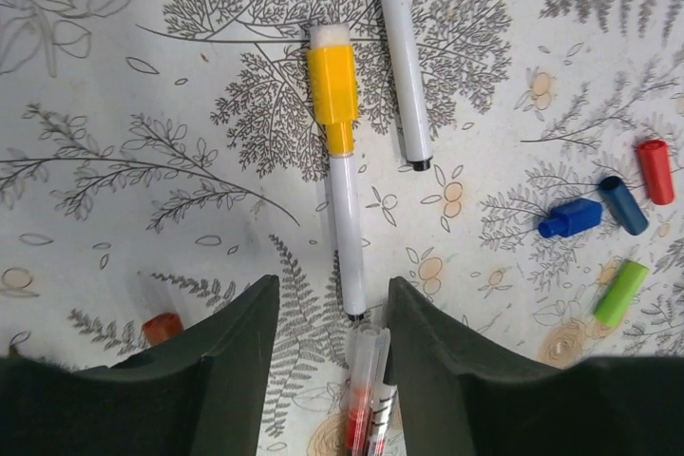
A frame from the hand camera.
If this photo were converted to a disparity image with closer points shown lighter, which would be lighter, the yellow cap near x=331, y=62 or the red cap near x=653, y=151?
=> The yellow cap.
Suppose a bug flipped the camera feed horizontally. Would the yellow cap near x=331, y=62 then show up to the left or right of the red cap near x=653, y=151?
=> Right.
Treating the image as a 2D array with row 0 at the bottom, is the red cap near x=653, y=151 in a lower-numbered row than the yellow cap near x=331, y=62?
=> Yes.
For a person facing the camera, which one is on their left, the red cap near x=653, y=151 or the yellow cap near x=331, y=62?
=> The red cap.
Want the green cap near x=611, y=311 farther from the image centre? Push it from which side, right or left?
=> Left.
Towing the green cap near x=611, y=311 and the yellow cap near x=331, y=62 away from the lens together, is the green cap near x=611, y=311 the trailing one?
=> No.
